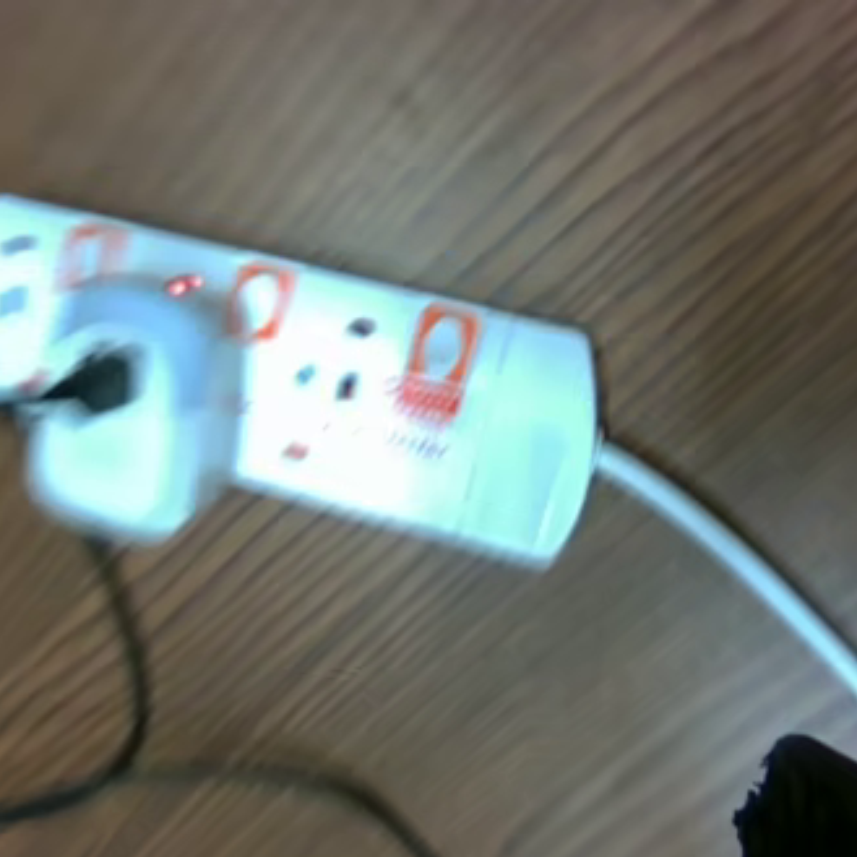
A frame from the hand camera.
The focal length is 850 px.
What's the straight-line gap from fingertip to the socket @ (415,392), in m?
0.152 meters.

